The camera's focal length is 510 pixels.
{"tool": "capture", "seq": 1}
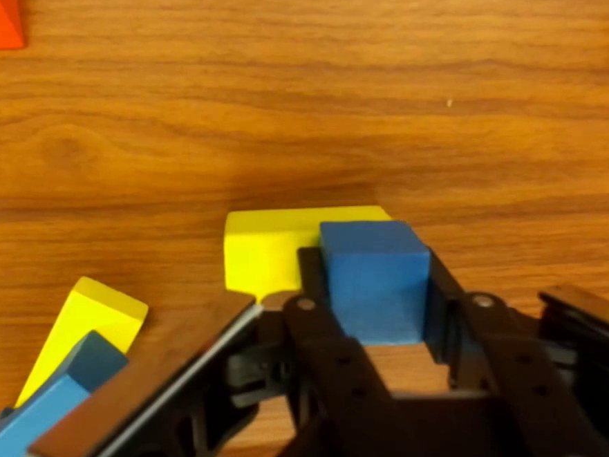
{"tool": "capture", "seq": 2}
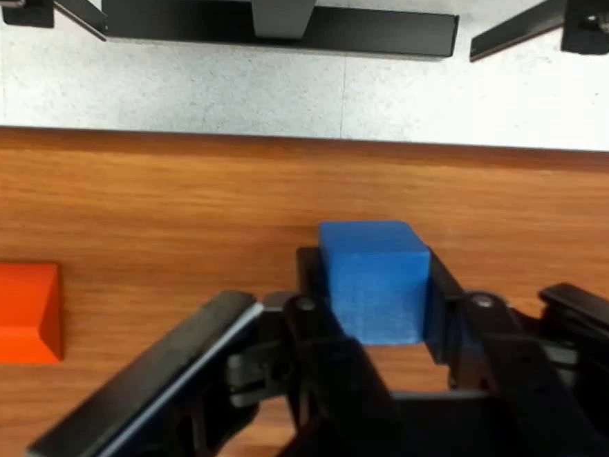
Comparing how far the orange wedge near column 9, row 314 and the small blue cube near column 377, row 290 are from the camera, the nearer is the small blue cube.
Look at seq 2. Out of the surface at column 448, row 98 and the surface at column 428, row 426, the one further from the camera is the surface at column 448, row 98.
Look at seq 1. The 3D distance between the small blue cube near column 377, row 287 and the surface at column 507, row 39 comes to 105mm.
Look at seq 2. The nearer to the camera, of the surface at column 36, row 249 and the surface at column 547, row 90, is the surface at column 36, row 249.
